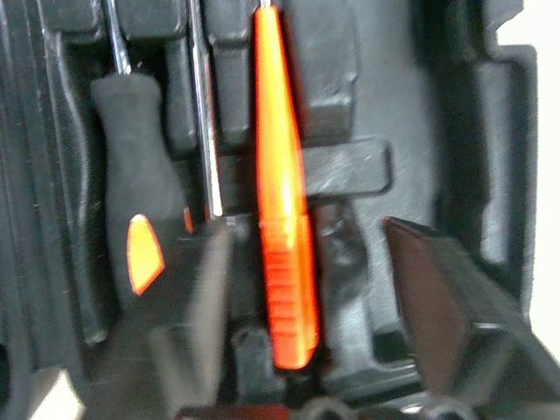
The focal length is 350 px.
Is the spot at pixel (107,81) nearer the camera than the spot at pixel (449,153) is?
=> Yes
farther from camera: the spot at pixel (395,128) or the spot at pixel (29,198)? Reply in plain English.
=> the spot at pixel (395,128)
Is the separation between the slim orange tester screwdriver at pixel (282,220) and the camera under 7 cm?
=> No
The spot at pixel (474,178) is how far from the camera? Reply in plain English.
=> 11.2 cm.
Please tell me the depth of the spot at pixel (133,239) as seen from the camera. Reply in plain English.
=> It's about 9.4 cm away.
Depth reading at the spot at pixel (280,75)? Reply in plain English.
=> Its depth is about 9.9 cm.
